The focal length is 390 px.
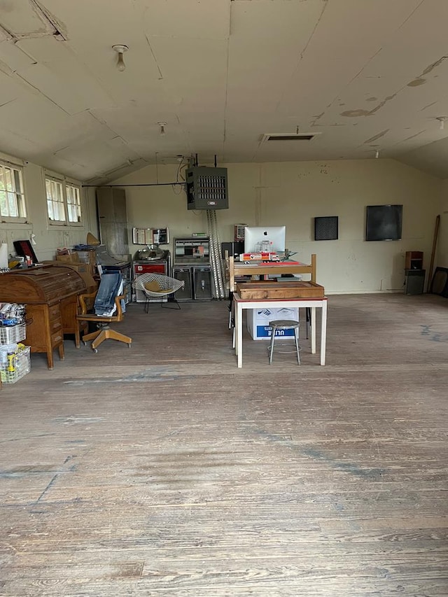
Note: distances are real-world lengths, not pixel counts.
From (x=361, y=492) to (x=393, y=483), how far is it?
0.22 m

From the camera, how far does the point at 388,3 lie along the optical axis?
2572mm

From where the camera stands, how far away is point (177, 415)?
3029 millimetres

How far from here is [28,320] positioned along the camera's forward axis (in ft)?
13.3

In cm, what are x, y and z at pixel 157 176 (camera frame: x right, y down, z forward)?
(-140, -259, 820)

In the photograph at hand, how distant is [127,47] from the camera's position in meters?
3.06

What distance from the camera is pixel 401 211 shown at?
8266 mm

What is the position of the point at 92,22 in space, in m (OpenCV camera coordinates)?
(-0.91, -1.91, 2.69)

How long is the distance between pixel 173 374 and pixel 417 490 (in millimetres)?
2413

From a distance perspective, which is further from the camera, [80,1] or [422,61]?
[422,61]

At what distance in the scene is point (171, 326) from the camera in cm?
592

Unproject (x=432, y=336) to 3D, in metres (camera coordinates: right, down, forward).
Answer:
(2.72, 0.50, 5.05)

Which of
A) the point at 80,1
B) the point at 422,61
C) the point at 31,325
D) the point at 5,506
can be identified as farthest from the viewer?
the point at 31,325

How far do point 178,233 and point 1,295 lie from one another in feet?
15.5

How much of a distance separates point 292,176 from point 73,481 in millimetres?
7375

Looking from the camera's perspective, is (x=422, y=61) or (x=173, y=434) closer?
(x=173, y=434)

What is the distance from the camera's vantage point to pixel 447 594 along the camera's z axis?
1.54 meters

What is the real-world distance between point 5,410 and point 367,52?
4.24 meters

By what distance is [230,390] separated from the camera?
3.49m

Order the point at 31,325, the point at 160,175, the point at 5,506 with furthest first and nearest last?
the point at 160,175 > the point at 31,325 > the point at 5,506

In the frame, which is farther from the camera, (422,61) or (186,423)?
(422,61)

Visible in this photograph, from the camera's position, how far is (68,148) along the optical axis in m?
5.40

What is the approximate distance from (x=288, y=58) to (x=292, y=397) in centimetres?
291
